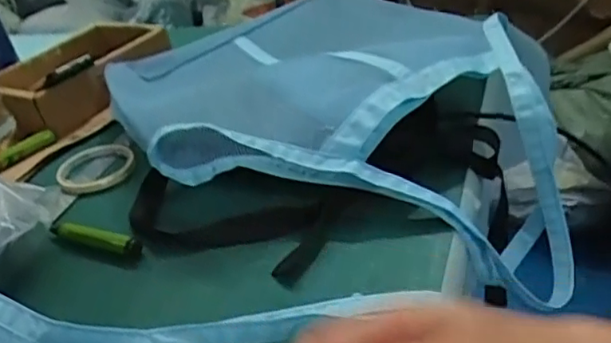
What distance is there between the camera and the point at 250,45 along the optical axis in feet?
2.740

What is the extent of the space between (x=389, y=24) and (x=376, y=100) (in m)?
0.341

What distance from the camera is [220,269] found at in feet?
1.767

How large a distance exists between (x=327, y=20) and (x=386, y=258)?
51.5 cm

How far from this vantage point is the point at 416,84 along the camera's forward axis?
575 mm

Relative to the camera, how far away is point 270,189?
590 mm

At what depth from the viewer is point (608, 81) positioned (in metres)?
1.387

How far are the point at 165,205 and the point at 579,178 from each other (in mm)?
1037

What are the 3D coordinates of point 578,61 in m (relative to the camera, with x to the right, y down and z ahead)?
(0.639, -0.258, 1.408)

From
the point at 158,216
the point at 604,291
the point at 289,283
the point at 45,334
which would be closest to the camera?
the point at 45,334

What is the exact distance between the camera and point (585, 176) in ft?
4.385

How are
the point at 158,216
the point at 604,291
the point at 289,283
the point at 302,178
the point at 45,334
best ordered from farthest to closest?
1. the point at 604,291
2. the point at 158,216
3. the point at 302,178
4. the point at 289,283
5. the point at 45,334

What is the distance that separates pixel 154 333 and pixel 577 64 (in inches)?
49.65

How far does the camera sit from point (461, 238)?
52.9 centimetres

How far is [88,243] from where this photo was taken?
58.6 cm

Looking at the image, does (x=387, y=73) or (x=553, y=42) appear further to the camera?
(x=553, y=42)

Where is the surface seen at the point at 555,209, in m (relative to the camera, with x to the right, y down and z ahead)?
(0.248, 0.038, 0.596)

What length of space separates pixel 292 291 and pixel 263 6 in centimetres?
126.2

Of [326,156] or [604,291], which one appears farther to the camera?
[604,291]

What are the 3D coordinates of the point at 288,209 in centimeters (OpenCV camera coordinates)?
(-1.6, 3.5, 56.3)

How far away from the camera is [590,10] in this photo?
145.7cm

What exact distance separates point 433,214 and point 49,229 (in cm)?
38.0

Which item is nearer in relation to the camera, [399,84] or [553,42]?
[399,84]
